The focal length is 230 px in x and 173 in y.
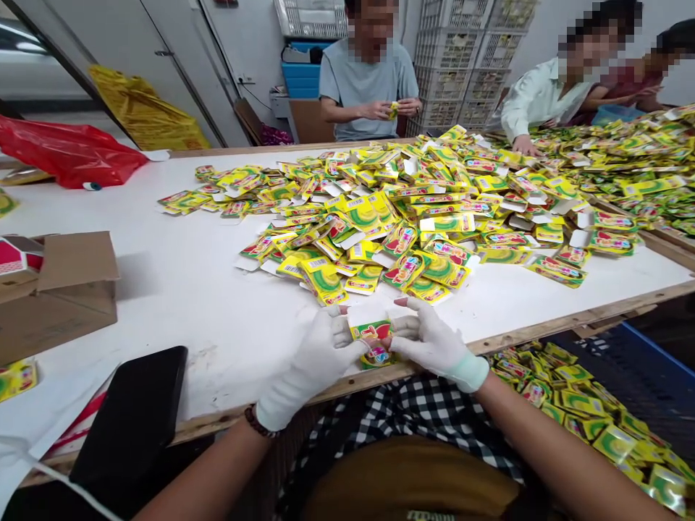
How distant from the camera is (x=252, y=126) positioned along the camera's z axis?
84.76 inches

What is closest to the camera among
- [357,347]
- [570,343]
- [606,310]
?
[357,347]

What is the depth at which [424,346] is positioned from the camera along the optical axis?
27.5cm

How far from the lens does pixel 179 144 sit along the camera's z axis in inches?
80.91

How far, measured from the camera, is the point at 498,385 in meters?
0.239

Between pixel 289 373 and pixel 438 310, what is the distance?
25.5 cm

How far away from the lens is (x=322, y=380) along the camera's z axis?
0.858 feet

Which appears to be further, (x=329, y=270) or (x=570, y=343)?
(x=570, y=343)

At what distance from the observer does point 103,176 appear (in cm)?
84.3

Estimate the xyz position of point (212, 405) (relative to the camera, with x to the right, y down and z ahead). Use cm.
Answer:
(-17.1, 25.1, 33.1)

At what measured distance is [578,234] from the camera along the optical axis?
46.7 cm

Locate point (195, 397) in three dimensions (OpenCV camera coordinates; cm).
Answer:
(-19.7, 24.3, 34.3)

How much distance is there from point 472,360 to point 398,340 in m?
0.092

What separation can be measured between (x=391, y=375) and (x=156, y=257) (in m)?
0.577

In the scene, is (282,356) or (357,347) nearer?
(357,347)

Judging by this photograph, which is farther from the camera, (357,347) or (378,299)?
(378,299)

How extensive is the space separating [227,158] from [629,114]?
223.8 centimetres

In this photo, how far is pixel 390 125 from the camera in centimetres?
127.3

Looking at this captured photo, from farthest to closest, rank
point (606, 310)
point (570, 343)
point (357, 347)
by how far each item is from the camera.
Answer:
point (570, 343) → point (606, 310) → point (357, 347)

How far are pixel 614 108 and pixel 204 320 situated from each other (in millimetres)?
2228

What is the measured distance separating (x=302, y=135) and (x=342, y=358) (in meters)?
2.710

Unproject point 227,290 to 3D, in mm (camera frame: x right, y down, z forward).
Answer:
(-221, 75, 477)

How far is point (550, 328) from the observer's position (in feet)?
1.075
